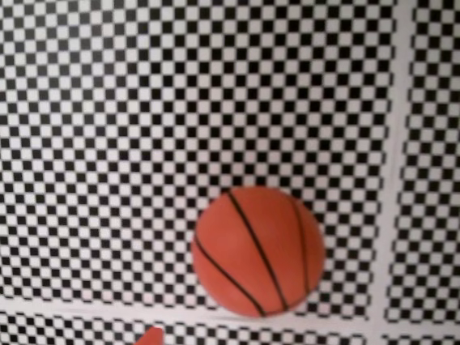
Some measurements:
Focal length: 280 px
[request] How much is the width of the basketball? Use cm.
[reply] 5.6 centimetres
